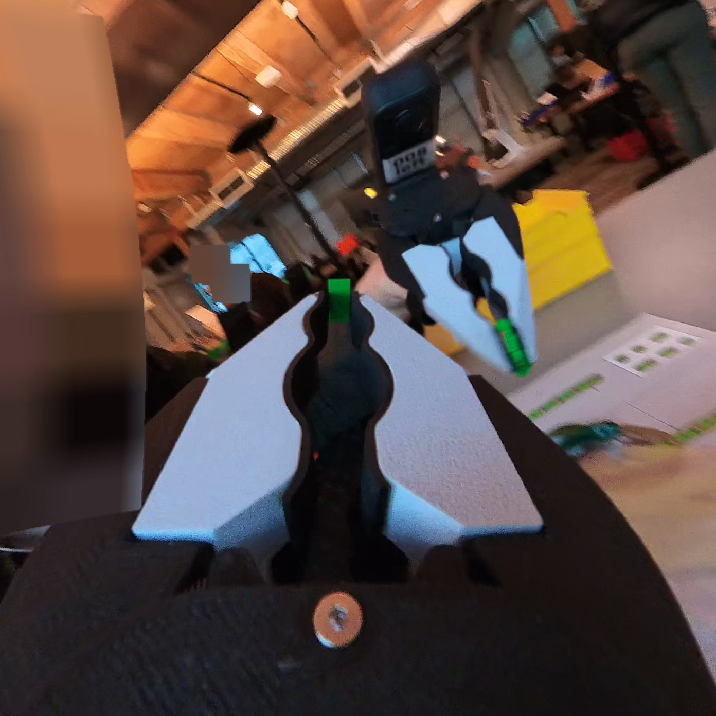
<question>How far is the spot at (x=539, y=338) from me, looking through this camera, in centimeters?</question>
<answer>Approx. 47.7 centimeters</answer>
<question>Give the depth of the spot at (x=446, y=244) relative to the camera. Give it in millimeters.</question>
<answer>Approx. 290 millimeters</answer>
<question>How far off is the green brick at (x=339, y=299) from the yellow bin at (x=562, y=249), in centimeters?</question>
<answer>Approx. 45.6 centimeters</answer>
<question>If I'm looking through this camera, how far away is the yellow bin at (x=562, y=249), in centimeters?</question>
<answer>Approx. 50.3 centimeters</answer>
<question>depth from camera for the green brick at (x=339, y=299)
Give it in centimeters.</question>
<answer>Approx. 14.2 centimeters</answer>
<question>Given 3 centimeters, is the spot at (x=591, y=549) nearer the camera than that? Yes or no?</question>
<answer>No</answer>
